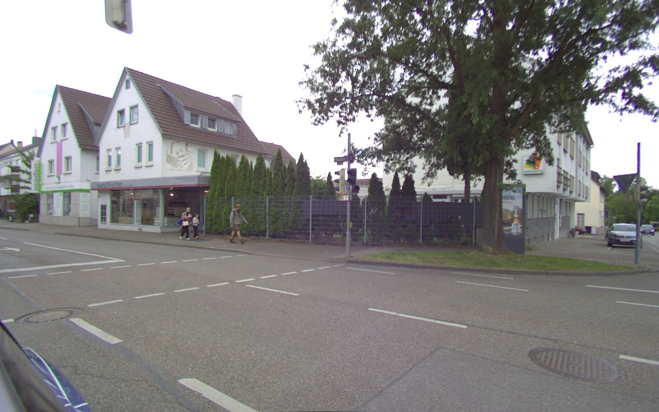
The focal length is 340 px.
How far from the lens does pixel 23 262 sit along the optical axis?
10419 mm

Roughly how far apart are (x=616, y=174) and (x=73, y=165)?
123 ft

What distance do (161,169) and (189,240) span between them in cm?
696

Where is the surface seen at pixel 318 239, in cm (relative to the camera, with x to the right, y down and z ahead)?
(-29, 155, 1596)

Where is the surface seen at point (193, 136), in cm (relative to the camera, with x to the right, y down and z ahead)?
(-924, -467, 2411)

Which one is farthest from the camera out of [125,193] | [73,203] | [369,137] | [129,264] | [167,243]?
[73,203]

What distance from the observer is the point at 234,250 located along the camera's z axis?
1357 cm

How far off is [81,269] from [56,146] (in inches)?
1214

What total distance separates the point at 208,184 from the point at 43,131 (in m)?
26.0

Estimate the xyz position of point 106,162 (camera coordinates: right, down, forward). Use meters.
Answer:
(-17.02, -3.17, 26.73)

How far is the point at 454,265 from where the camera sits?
32.4 feet

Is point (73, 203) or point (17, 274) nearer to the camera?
point (17, 274)

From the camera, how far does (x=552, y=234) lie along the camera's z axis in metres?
29.1

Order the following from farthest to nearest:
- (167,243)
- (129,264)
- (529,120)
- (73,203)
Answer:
(73,203) > (167,243) > (529,120) > (129,264)

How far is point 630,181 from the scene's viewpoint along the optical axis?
12578 mm

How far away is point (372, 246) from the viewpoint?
1510cm

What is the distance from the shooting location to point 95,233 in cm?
2426

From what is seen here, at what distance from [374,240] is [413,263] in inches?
204

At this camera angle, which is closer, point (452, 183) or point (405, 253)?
point (405, 253)

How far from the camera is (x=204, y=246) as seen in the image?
1520 cm

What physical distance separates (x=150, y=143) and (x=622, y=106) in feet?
80.6

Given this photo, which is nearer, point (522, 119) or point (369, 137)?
point (522, 119)

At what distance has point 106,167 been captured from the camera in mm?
26713
